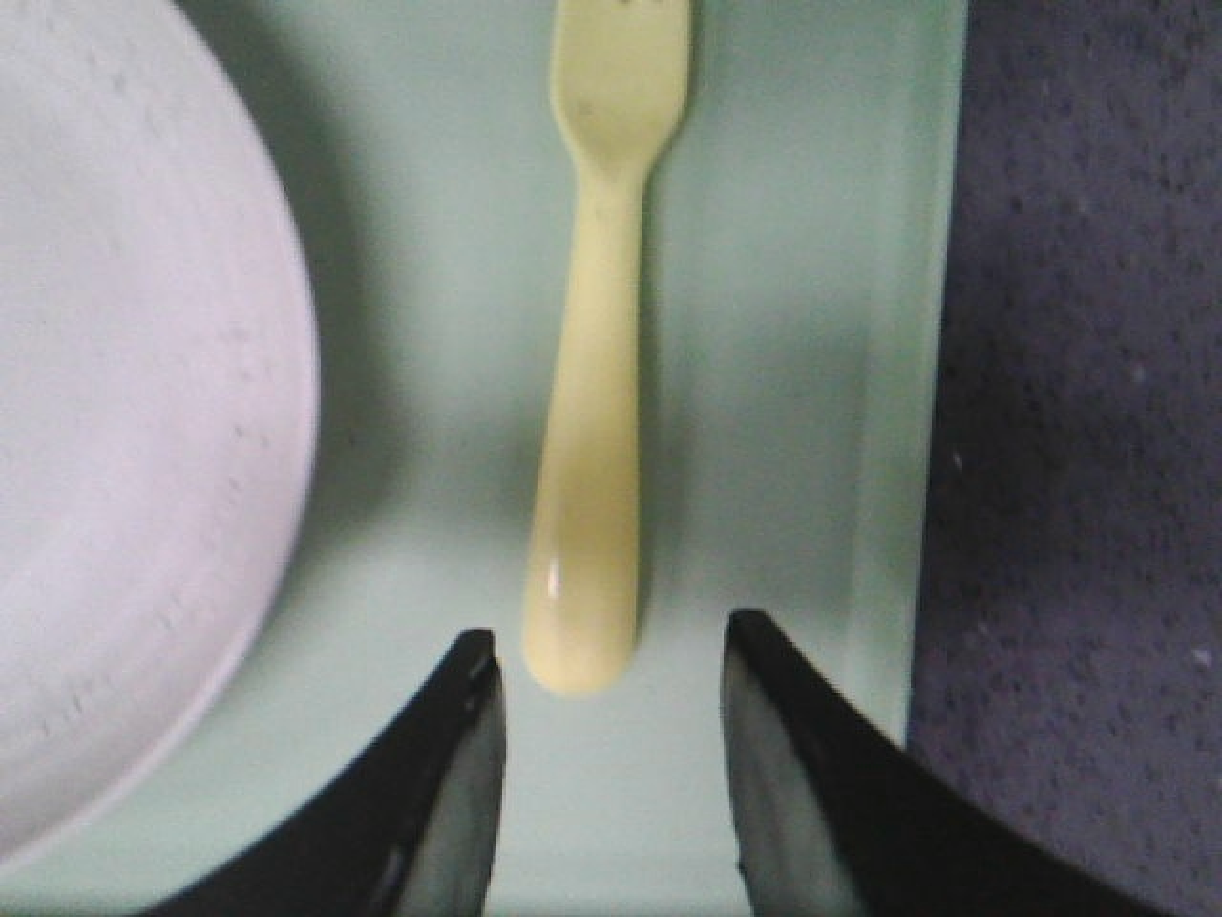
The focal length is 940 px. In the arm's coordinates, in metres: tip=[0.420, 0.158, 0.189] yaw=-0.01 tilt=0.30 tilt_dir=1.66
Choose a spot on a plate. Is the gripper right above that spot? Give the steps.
Plate: pixel (159, 363)
Spot straight below the gripper: (635, 582)
Offset right in the picture: about -0.086 m
Offset up in the picture: about 0.043 m
Picture right, in the arm's axes = (cos(yaw), sin(yaw)) = (cos(-0.01), sin(-0.01)) = (1.000, -0.010)
Picture up, in the arm's axes = (-sin(yaw), cos(yaw)) = (0.010, 1.000)
Move = offset right * picture right + offset up * picture up = -0.086 * (1.000, -0.010) + 0.043 * (0.010, 1.000) = (-0.086, 0.044) m
Target = tip + move = (0.420, 0.158) + (-0.086, 0.044) = (0.334, 0.202) m
Distance to move = sqrt((-0.086)^2 + 0.044^2) = 0.097 m
Lined up (within 0.02 m)? 0.097 >= 0.02, so no
